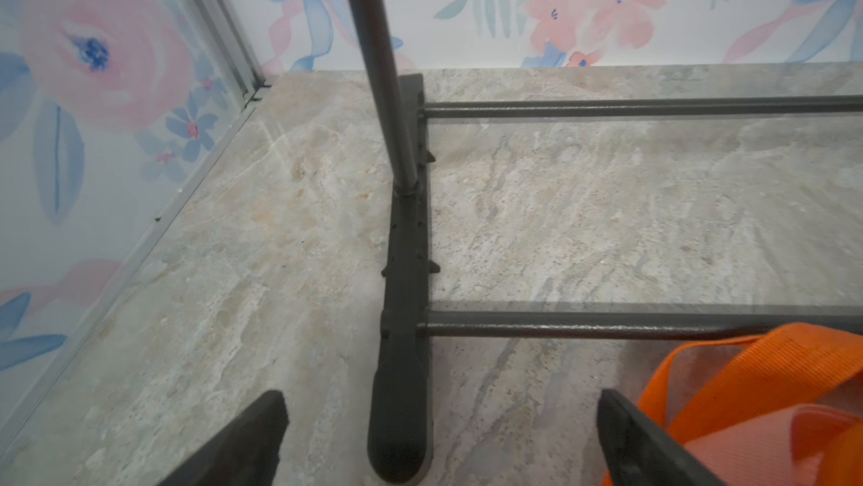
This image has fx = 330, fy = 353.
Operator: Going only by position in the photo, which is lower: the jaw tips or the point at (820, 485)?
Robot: The point at (820, 485) is lower in the photo.
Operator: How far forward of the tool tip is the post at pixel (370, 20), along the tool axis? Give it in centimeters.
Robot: About 10.5 cm, forward only.
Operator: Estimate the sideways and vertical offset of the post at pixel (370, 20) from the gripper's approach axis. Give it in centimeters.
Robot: It's 3.3 cm left and 9.6 cm up.
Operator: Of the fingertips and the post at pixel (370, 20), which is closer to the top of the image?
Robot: The post at pixel (370, 20) is nearer the top of the image than the fingertips.
